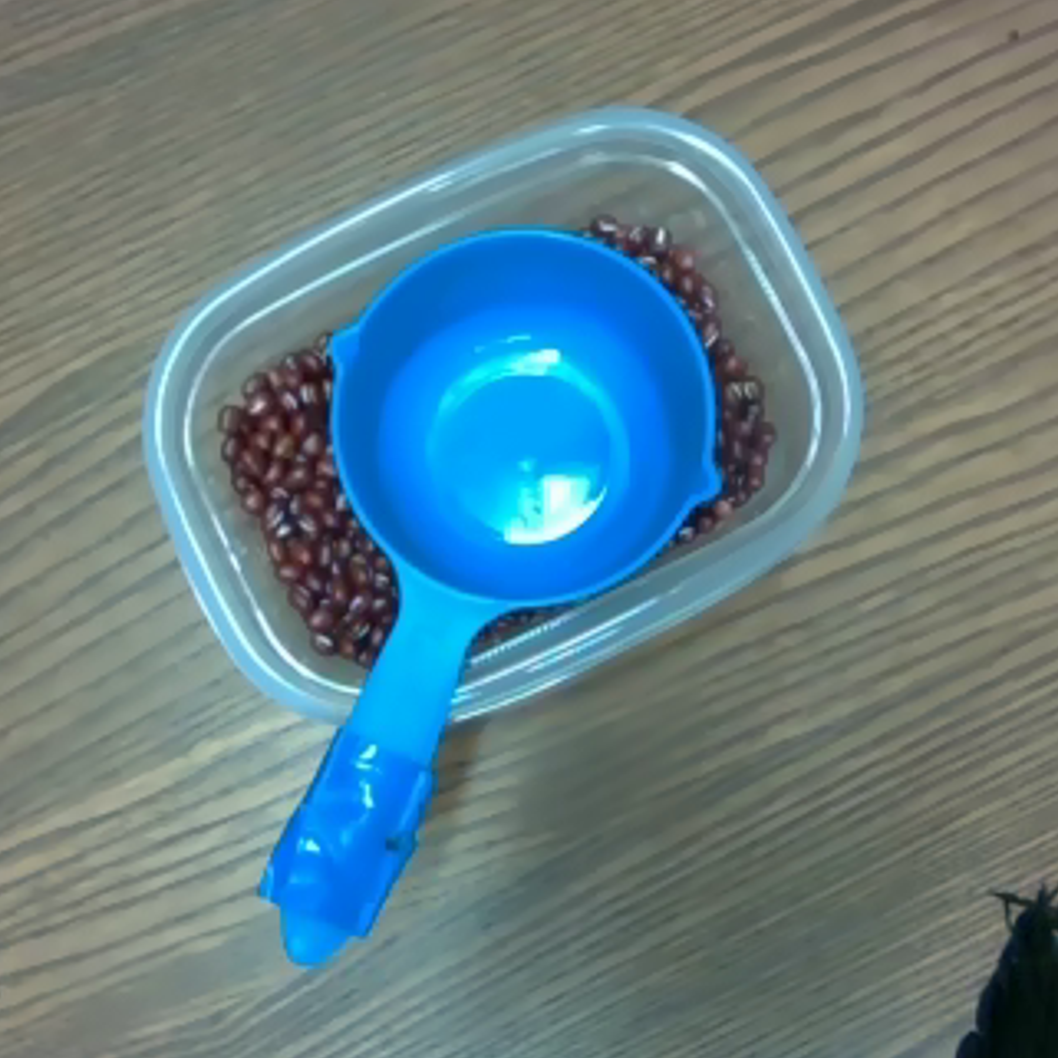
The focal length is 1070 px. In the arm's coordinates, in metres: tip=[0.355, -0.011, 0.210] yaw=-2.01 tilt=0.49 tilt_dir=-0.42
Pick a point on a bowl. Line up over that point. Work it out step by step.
Bowl: pixel (634, 166)
Where the gripper would land: (493, 740)
Offset right in the image ~ 0.034 m
Offset up in the image ~ 0.143 m
Image right, in the arm's axes = (cos(yaw), sin(yaw)) = (cos(-2.01), sin(-2.01)) = (-0.425, -0.905)
Image up, in the arm's axes = (-sin(yaw), cos(yaw)) = (0.905, -0.425)
Move = offset right * image right + offset up * image up = 0.034 * (-0.425, -0.905) + 0.143 * (0.905, -0.425) = (0.115, -0.092) m
Goal = tip + move = (0.355, -0.011) + (0.115, -0.092) = (0.470, -0.103) m
Distance to move = sqrt(0.115**2 + (-0.092)**2) = 0.147 m
Lined up before the move (within 0.02 m)? 0.147 >= 0.02, so no
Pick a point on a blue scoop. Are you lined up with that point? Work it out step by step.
Blue scoop: pixel (525, 410)
Where the gripper would land: (493, 740)
Offset right in the image ~ 0.009 m
Offset up in the image ~ 0.087 m
Image right, in the arm's axes = (cos(yaw), sin(yaw)) = (cos(-2.01), sin(-2.01)) = (-0.425, -0.905)
Image up, in the arm's axes = (-sin(yaw), cos(yaw)) = (0.905, -0.425)
Move = offset right * image right + offset up * image up = 0.009 * (-0.425, -0.905) + 0.087 * (0.905, -0.425) = (0.075, -0.045) m
Goal = tip + move = (0.355, -0.011) + (0.075, -0.045) = (0.430, -0.056) m
Distance to move = sqrt(0.075**2 + (-0.045)**2) = 0.087 m
Lined up (within 0.02 m)? 0.087 >= 0.02, so no
